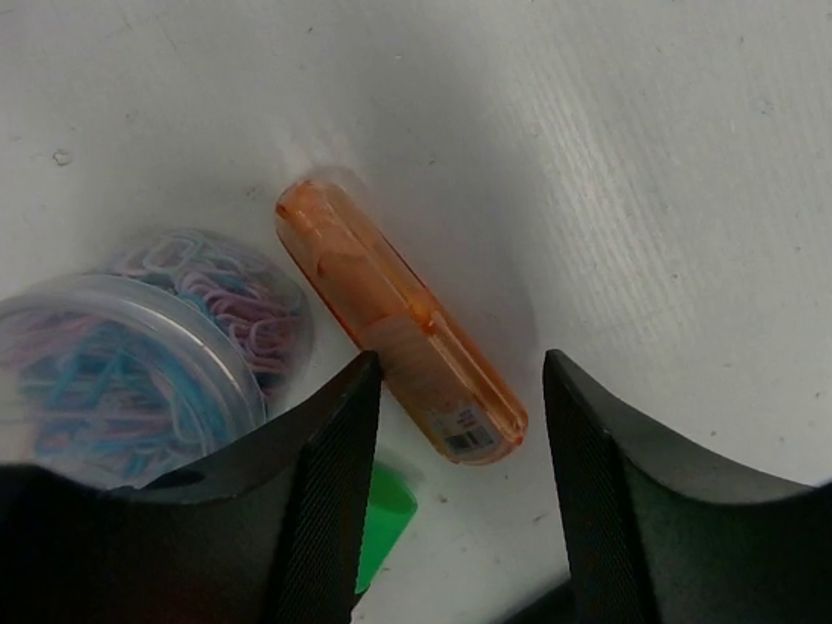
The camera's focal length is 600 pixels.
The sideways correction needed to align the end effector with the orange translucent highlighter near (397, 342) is 1.5 centimeters left.
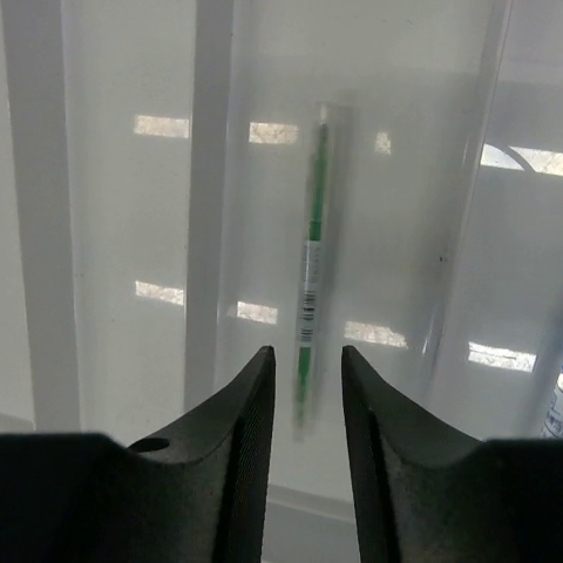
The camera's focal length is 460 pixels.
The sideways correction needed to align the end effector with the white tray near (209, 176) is 4.4 centimeters left.
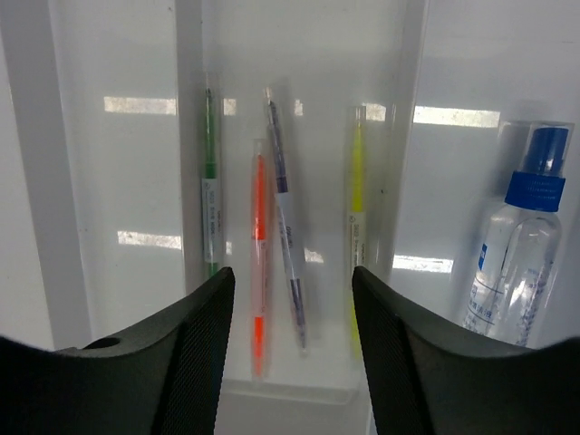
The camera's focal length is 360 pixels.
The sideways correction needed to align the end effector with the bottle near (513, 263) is 11.0 centimeters right.
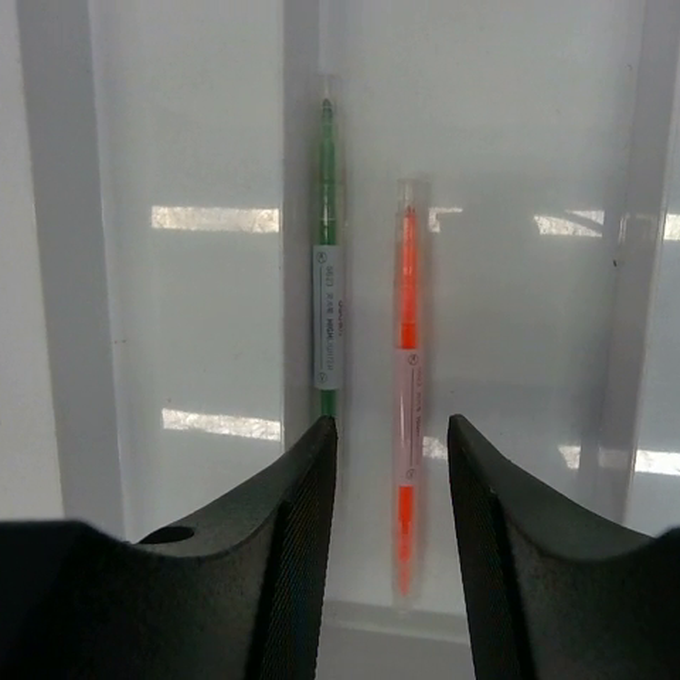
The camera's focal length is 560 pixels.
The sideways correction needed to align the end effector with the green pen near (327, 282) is 2.2 centimeters left.
